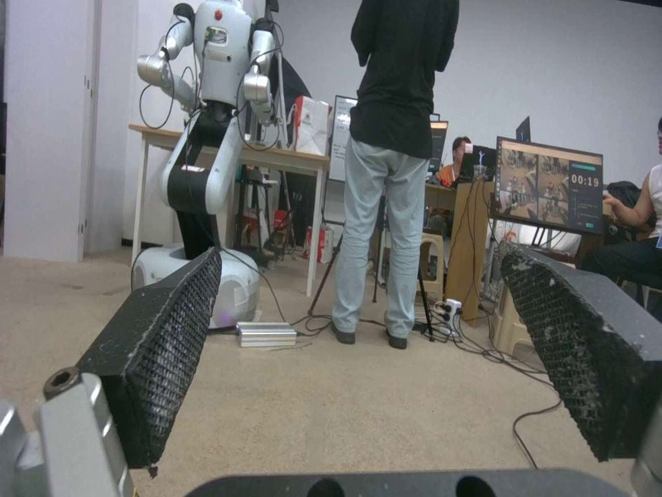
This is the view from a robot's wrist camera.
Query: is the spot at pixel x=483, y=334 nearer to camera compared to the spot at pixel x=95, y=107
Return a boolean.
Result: true
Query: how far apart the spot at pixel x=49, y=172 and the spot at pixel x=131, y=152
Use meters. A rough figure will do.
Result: approx. 0.6m
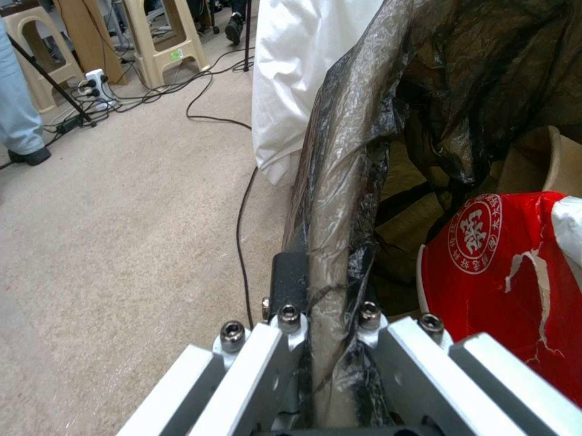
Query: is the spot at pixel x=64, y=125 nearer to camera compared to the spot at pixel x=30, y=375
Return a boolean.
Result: false
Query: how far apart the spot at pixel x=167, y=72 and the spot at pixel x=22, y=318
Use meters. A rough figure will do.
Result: approx. 1.3m
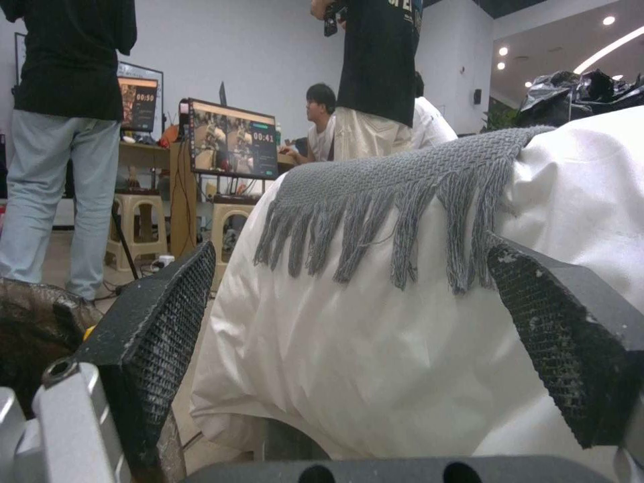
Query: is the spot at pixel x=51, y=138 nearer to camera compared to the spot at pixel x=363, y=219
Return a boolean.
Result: false
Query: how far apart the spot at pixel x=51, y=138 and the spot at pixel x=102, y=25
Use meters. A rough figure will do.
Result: approx. 0.4m
